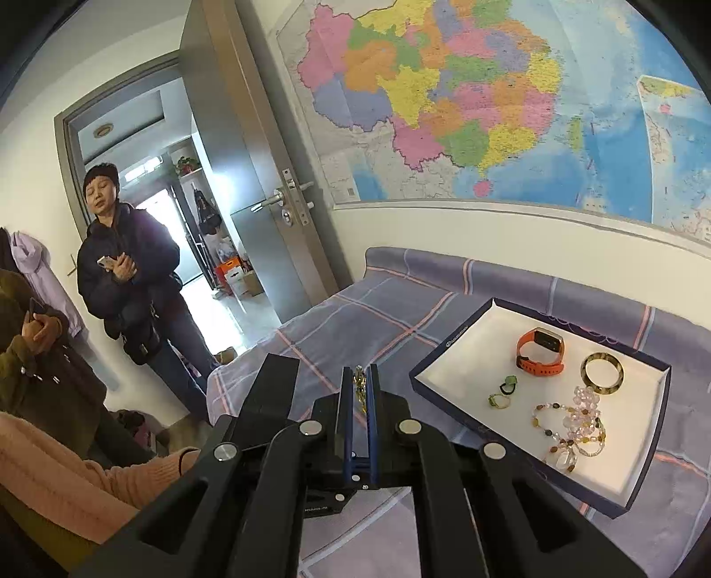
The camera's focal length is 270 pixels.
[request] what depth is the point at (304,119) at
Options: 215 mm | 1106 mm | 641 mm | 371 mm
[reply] 641 mm
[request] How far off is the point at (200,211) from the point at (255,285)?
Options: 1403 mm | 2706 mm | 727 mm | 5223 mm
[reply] 1403 mm
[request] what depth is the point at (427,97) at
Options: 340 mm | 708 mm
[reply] 340 mm
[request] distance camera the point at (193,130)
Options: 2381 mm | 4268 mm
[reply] 2381 mm
